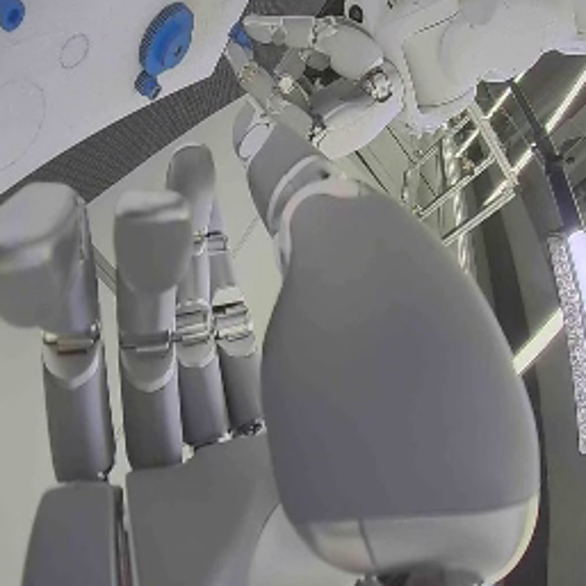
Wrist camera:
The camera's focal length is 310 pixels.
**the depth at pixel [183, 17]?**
Looks like 8.6 inches.

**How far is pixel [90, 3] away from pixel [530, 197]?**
roughly 122.1 inches

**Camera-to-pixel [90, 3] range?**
Looks like 5.3 inches.

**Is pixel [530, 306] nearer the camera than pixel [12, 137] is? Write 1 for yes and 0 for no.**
0

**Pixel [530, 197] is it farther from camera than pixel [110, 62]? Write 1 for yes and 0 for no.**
1

